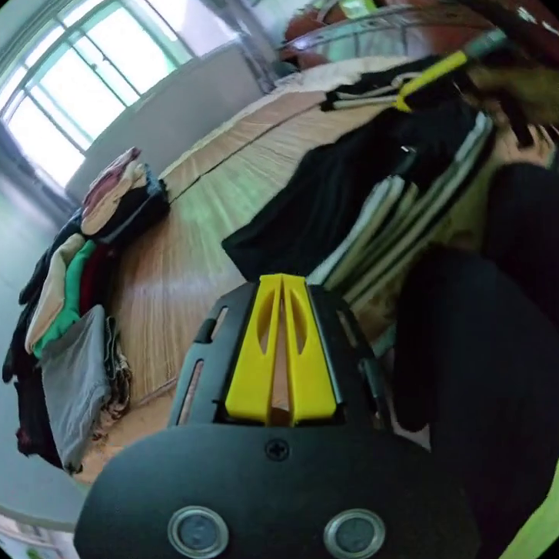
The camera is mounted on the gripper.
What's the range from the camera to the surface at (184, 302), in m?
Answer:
The range from the camera to the surface at (184, 302) is 0.420 m.
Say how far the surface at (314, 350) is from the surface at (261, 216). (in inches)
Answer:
distance from the surface at (314, 350) to the surface at (261, 216) is roughly 13.7 in
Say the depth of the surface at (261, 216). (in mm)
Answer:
Measured from the camera, the surface at (261, 216) is 393 mm away.
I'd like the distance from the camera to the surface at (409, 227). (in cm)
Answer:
The estimated depth of the surface at (409, 227) from the camera is 27.3 cm.
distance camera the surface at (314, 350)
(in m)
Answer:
The depth of the surface at (314, 350) is 0.079 m.
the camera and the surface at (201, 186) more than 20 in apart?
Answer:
yes
